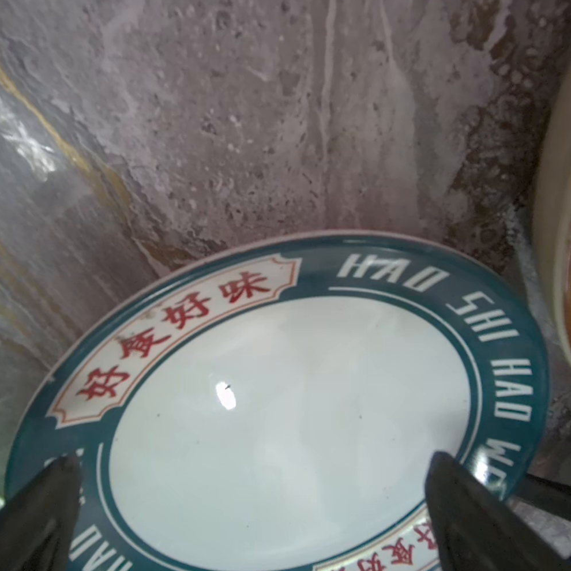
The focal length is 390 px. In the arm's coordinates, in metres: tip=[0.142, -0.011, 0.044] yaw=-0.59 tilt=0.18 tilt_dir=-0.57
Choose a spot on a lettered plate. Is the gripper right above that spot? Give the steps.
Lettered plate: pixel (255, 406)
Where the gripper would land: (231, 376)
Offset right in the image ≈ 0.009 m
Offset up in the image ≈ -0.015 m
Image right, in the arm's axes = (cos(yaw), sin(yaw)) = (cos(-0.59), sin(-0.59)) = (0.831, -0.556)
Image up, in the arm's axes = (-sin(yaw), cos(yaw)) = (0.556, 0.831)
Move = offset right × image right + offset up × image up = 0.009 × (0.831, -0.556) + (-0.015) × (0.556, 0.831) = (-0.001, -0.017) m
Goal = tip + move = (0.142, -0.011) + (-0.001, -0.017) = (0.141, -0.028) m
Length of the move = √((-0.001)² + (-0.017)²) = 0.017 m
Lined up (within 0.02 m)? 0.017 < 0.02, so yes
